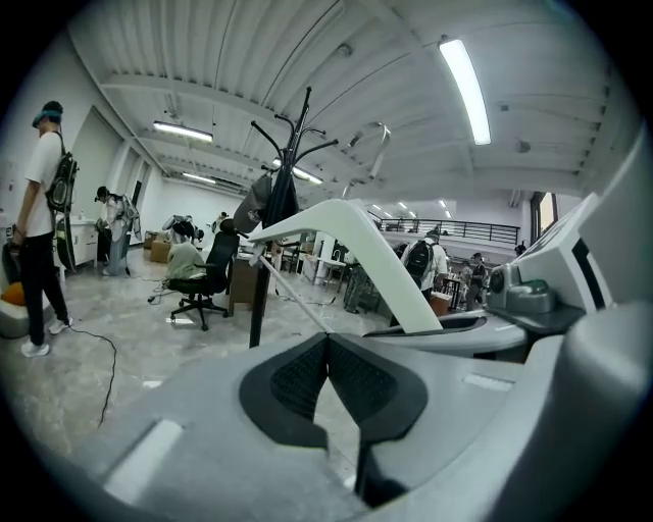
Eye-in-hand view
the surface at <365, 238> or the surface at <197, 219> in front: The surface at <365, 238>
viewer distance to the surface at <423, 147>: 1.82 metres
the surface at <206, 320> vs the surface at <402, 175> farther: The surface at <402, 175>
closest between the surface at <353, 278> and the surface at <272, 341>: The surface at <272, 341>
